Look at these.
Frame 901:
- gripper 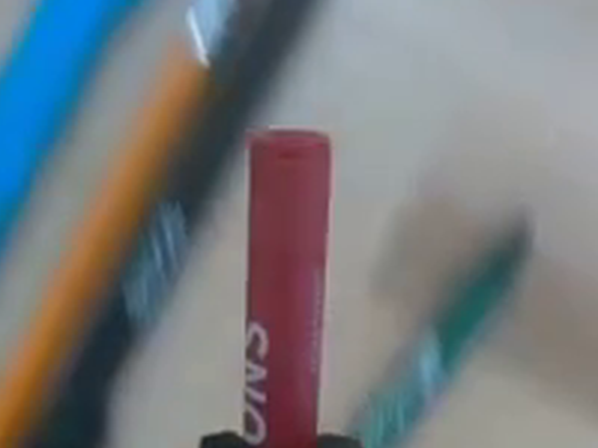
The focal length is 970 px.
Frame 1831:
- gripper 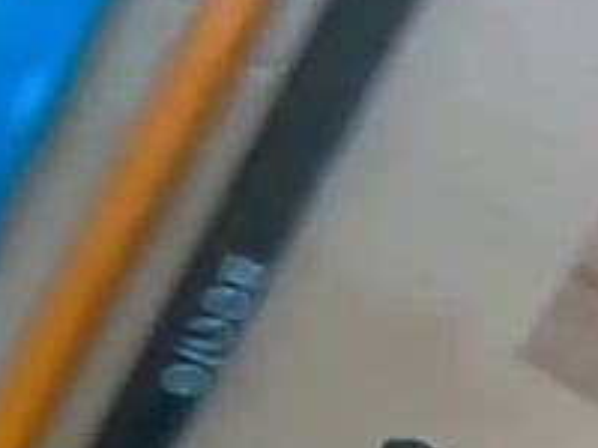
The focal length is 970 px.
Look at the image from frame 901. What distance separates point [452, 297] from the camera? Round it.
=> 18 cm.
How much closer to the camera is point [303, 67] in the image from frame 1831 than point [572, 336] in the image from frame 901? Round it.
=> 7 cm.
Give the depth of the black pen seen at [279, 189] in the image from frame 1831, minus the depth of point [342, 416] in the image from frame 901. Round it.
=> -7 cm.
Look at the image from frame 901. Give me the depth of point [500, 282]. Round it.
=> 18 cm.
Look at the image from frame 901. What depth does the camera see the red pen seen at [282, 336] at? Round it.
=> 10 cm.
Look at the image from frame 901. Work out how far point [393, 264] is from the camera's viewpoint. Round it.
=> 18 cm.
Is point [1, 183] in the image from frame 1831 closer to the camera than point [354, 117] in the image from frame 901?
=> Yep.
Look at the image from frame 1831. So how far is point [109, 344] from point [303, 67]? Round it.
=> 4 cm.
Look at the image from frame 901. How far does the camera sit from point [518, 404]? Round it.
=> 18 cm.
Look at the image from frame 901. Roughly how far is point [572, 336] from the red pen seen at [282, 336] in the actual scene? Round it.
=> 10 cm.
